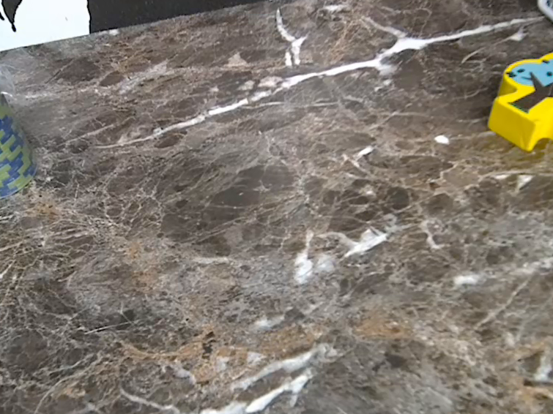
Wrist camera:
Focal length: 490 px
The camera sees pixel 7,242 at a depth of 241 millimeters.
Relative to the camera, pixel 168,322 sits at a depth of 197 millimeters.
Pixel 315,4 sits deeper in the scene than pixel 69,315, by 166 millimeters.
